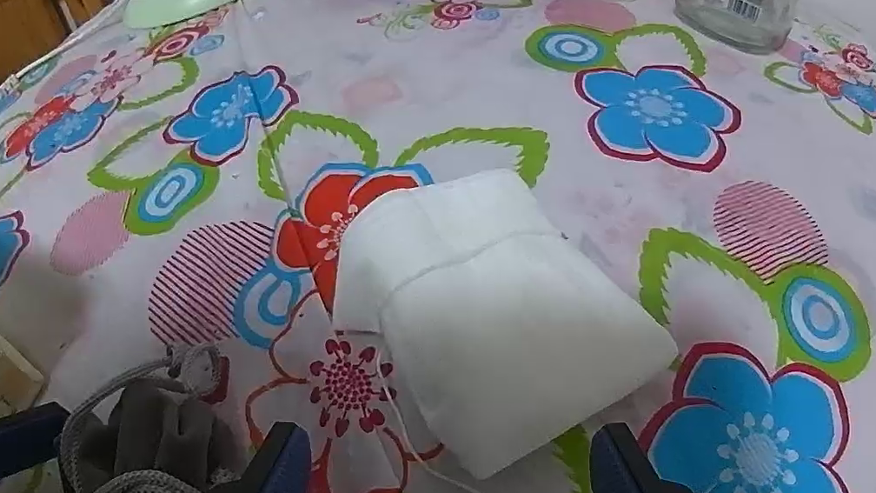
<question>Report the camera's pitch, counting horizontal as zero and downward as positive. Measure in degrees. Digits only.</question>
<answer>50</answer>
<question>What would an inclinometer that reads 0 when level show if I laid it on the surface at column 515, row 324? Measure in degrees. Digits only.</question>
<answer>9</answer>
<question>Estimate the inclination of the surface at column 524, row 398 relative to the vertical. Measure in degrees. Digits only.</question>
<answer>64</answer>
